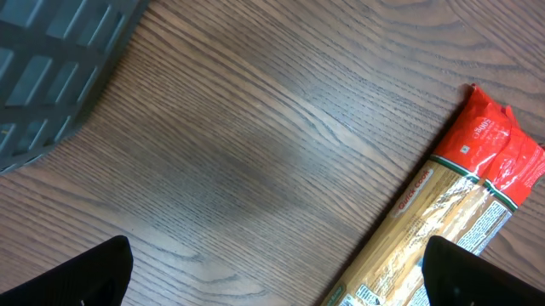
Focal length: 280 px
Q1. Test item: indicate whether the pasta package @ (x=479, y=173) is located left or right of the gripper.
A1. Right

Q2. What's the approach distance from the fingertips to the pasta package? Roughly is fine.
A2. About 118 mm

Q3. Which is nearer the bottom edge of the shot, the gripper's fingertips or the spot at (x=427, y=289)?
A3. The spot at (x=427, y=289)

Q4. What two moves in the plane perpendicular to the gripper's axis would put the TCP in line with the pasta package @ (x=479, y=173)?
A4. Right 164 mm and down 38 mm

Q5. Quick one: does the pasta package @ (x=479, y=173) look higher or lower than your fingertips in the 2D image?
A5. Higher

